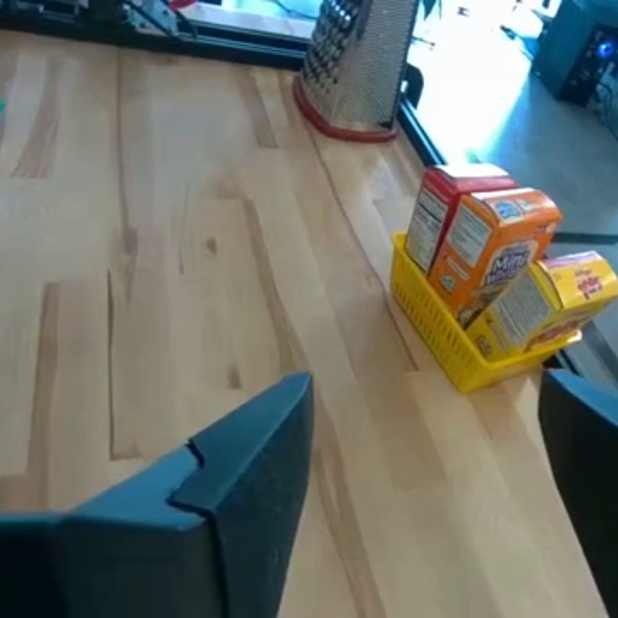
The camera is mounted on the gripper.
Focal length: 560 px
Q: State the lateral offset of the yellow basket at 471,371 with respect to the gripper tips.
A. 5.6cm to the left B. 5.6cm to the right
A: B.
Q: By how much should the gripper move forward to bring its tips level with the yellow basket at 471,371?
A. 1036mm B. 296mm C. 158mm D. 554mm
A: B.
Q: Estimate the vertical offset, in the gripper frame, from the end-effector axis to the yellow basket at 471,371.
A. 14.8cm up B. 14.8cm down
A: B.
